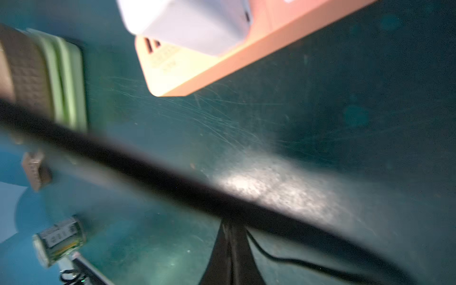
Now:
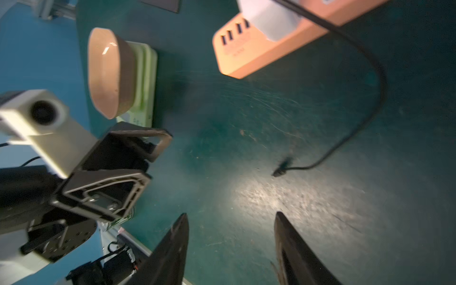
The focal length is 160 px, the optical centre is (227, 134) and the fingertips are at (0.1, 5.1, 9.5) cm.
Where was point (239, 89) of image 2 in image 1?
[185, 110]
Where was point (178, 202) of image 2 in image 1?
[130, 235]
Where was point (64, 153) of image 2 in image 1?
out of view
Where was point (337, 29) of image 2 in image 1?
[308, 39]
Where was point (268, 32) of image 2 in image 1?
[197, 47]
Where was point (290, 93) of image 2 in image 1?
[247, 123]
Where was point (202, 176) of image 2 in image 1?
[152, 210]
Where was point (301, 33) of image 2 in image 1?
[253, 45]
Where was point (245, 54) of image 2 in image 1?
[178, 71]
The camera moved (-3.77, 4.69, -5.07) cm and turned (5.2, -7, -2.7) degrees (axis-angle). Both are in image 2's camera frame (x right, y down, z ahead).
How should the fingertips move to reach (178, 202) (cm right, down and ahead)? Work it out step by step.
In image 1: (130, 235)
Lens distortion: small
With the camera's turn undone = (130, 235) rotated by (-5.2, 7, 2.7) degrees = (145, 244)
Parallax in y = 244 - 202 = 42 px
Pixels from centre = 244 - 134 = 110 px
Depth = (focal length × move down - pixels from centre × move ahead) / parallax = (160 × 4.69 - 110 × (-5.07)) / 42 = (750.4 - (-557.7)) / 42 = 1308.1 / 42 = 31.1 cm
Right of the camera ≈ -9.6 cm
Down from the camera ≈ 12.5 cm
Offset = (right, down, depth) - fingertips = (-9.6, 12.5, 31.1) - (0.1, 5.1, 9.5) = (-9.7, 7.4, 21.6) cm
Would the fingertips close on that exact spot? no
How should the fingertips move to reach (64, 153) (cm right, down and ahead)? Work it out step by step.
In image 1: out of view, so can't triangulate
Depth ≈ 16.5 cm
Right of the camera ≈ -16.9 cm
Down from the camera ≈ 1.8 cm
Offset = (right, down, depth) - fingertips = (-16.9, 1.8, 16.5) - (0.1, 5.1, 9.5) = (-17.0, -3.3, 7.0) cm
Would the fingertips close on that exact spot? no
